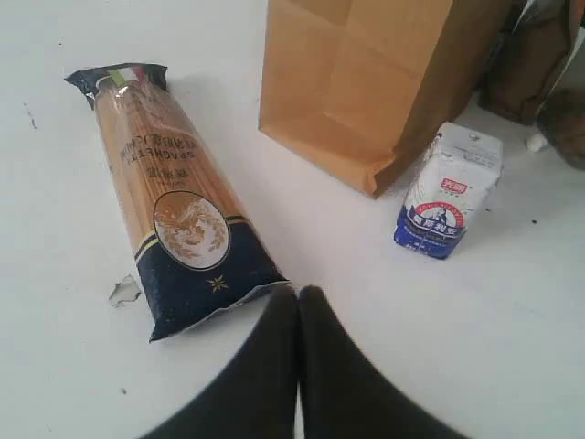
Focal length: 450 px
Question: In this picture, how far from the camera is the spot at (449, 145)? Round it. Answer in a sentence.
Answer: The estimated depth of the spot at (449, 145) from the camera is 31 cm.

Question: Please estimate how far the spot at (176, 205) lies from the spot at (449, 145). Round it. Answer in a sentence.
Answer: A straight line from the spot at (176, 205) to the spot at (449, 145) would be 20 cm long.

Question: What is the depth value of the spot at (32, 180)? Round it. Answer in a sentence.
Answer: The spot at (32, 180) has a depth from the camera of 38 cm.

